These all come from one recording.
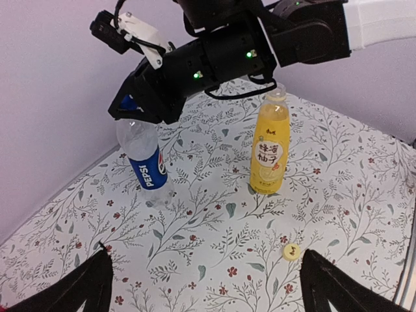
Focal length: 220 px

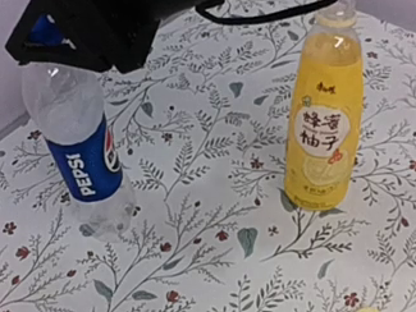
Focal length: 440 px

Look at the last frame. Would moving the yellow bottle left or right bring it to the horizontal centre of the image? left
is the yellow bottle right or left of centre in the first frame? right
